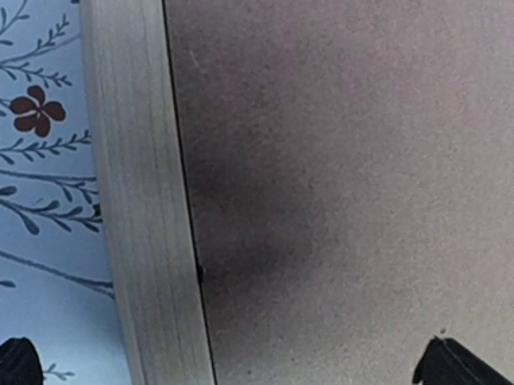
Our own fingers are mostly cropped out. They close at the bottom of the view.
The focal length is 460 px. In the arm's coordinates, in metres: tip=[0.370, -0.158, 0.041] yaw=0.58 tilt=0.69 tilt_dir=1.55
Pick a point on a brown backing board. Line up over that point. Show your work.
Brown backing board: pixel (400, 107)
Going straight down, the gripper lands at: (192, 340)
Error right in the image ≈ 0.077 m
Error up in the image ≈ 0.069 m
Image right, in the arm's axes = (cos(yaw), sin(yaw)) = (cos(0.58), sin(0.58)) = (0.836, 0.548)
Image up, in the arm's axes = (-sin(yaw), cos(yaw)) = (-0.548, 0.836)
Move = error right × image right + error up × image up = 0.077 × (0.836, 0.548) + 0.069 × (-0.548, 0.836) = (0.027, 0.100) m
New position = tip + move = (0.370, -0.158) + (0.027, 0.100) = (0.397, -0.058) m
Distance to move = √(0.027² + 0.100²) = 0.104 m
Lined up before the move (within 0.02 m)? 0.104 ≥ 0.02, so no
